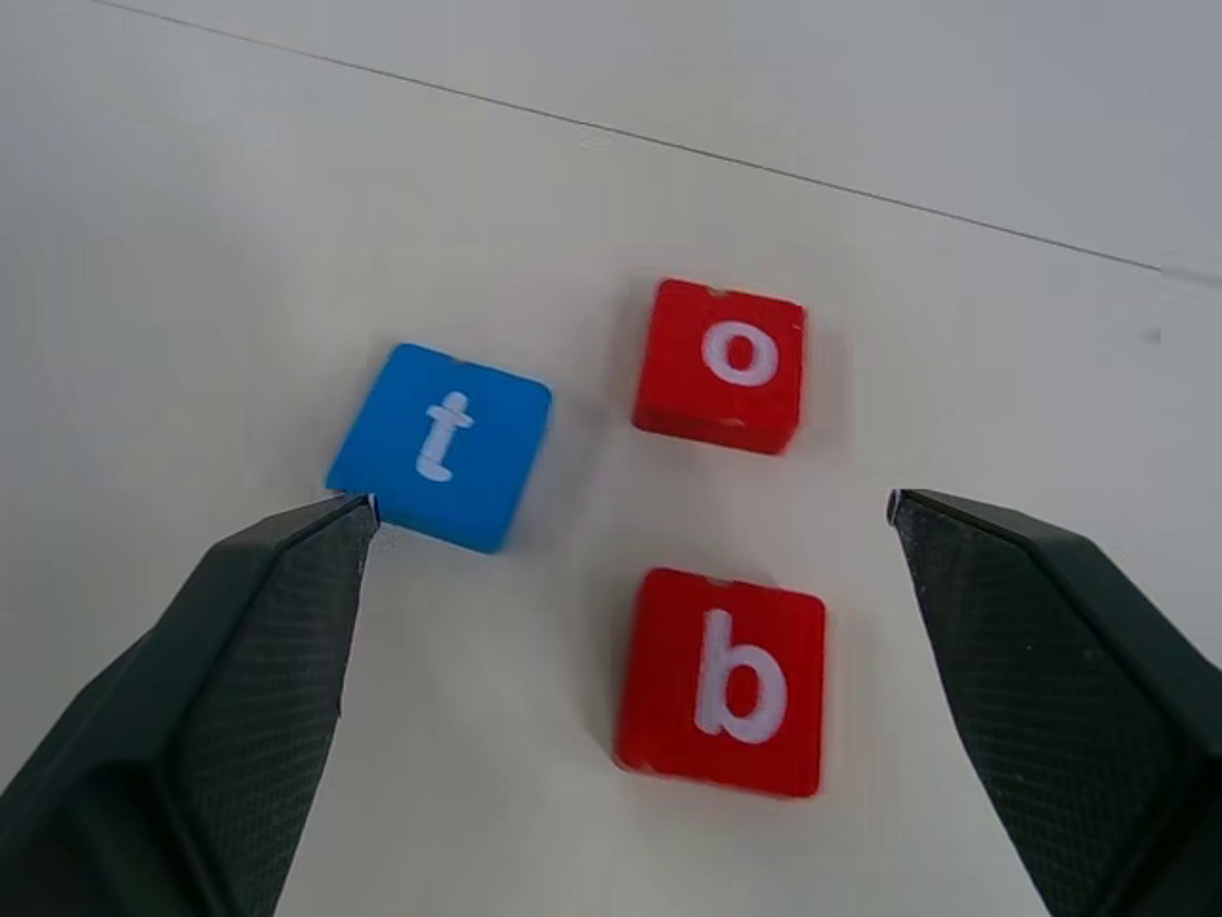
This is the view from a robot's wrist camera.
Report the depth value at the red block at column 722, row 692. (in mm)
The red block at column 722, row 692 sits about 115 millimeters away.
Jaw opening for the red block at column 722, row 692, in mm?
Maybe 30 millimeters.
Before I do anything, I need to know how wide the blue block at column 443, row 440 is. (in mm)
roughly 32 millimeters
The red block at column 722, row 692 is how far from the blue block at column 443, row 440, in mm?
Somewhere around 63 millimeters.
